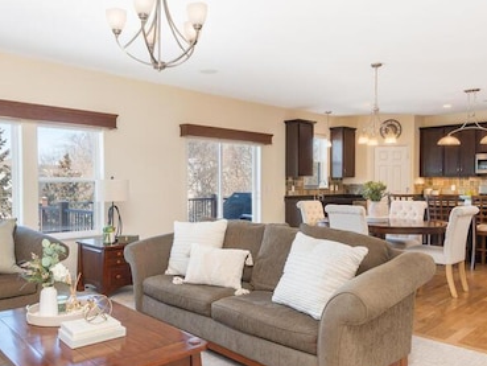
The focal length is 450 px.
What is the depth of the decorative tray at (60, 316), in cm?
245.1
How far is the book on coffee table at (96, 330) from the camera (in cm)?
221.5
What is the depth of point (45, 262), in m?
2.441
